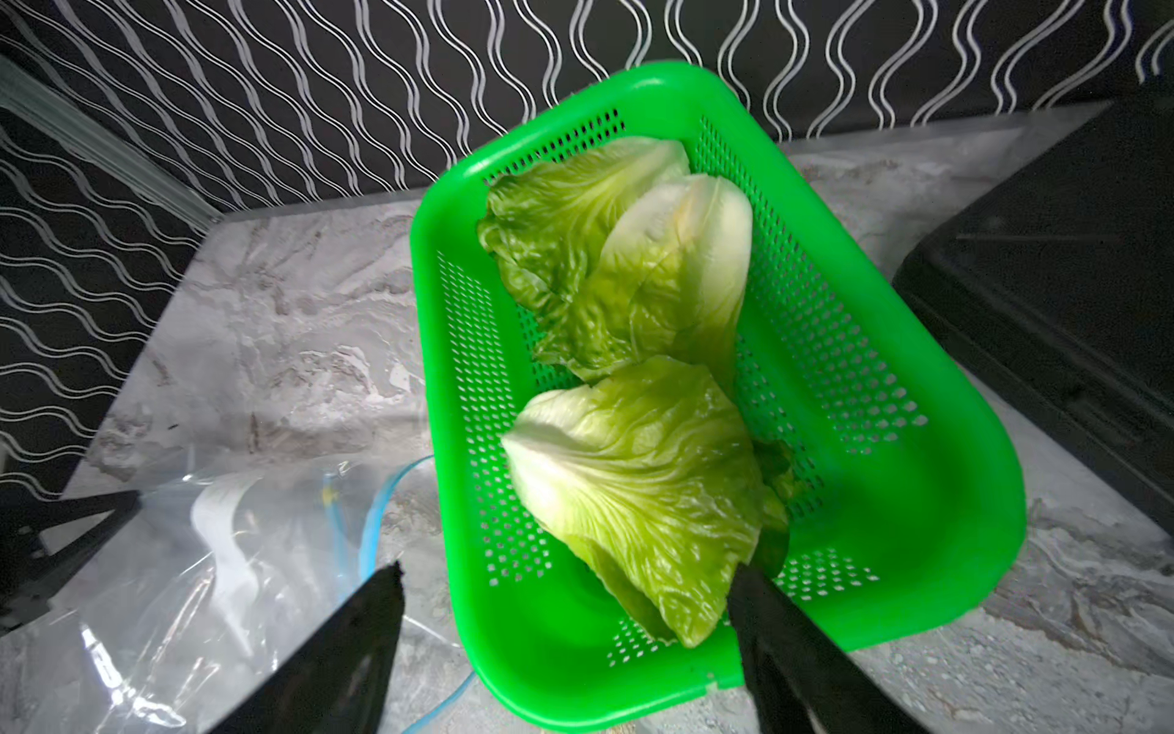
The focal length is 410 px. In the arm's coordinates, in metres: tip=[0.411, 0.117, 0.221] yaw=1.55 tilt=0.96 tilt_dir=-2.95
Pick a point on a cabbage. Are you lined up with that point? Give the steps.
Cabbage: pixel (633, 467)
Spot straight below the gripper: (641, 590)
Error right in the picture ≈ 0.001 m
Error up in the picture ≈ 0.050 m
Picture right, in the arm's axes = (cos(yaw), sin(yaw)) = (cos(1.55), sin(1.55)) = (0.021, 1.000)
Picture up, in the arm's axes = (-sin(yaw), cos(yaw)) = (-1.000, 0.021)
Move = error right · picture right + error up · picture up = 0.001 · (0.021, 1.000) + 0.050 · (-1.000, 0.021) = (-0.050, 0.002) m
New position = tip + move = (0.411, 0.117) + (-0.050, 0.002) = (0.361, 0.119) m
Length of the move = √((-0.050)² + 0.002²) = 0.050 m
Lined up (within 0.02 m)? 0.050 ≥ 0.02, so no
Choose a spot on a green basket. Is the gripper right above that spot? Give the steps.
Green basket: pixel (911, 515)
Spot straight below the gripper: (641, 590)
Error right in the picture ≈ 0.131 m
Error up in the picture ≈ 0.033 m
Picture right, in the arm's axes = (cos(yaw), sin(yaw)) = (cos(1.55), sin(1.55)) = (0.021, 1.000)
Picture up, in the arm's axes = (-sin(yaw), cos(yaw)) = (-1.000, 0.021)
Move = error right · picture right + error up · picture up = 0.131 · (0.021, 1.000) + 0.033 · (-1.000, 0.021) = (-0.030, 0.132) m
New position = tip + move = (0.411, 0.117) + (-0.030, 0.132) = (0.381, 0.249) m
Length of the move = √((-0.030)² + 0.132²) = 0.135 m
Lined up (within 0.02 m)? 0.135 ≥ 0.02, so no
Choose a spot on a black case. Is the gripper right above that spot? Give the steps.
Black case: pixel (1037, 284)
Spot straight below the gripper: (641, 590)
Error right in the picture ≈ 0.220 m
Error up in the picture ≈ 0.141 m
Picture right, in the arm's axes = (cos(yaw), sin(yaw)) = (cos(1.55), sin(1.55)) = (0.021, 1.000)
Picture up, in the arm's axes = (-sin(yaw), cos(yaw)) = (-1.000, 0.021)
Move = error right · picture right + error up · picture up = 0.220 · (0.021, 1.000) + 0.141 · (-1.000, 0.021) = (-0.136, 0.223) m
New position = tip + move = (0.411, 0.117) + (-0.136, 0.223) = (0.275, 0.340) m
Length of the move = √((-0.136)² + 0.223²) = 0.261 m
Lined up (within 0.02 m)? 0.261 ≥ 0.02, so no
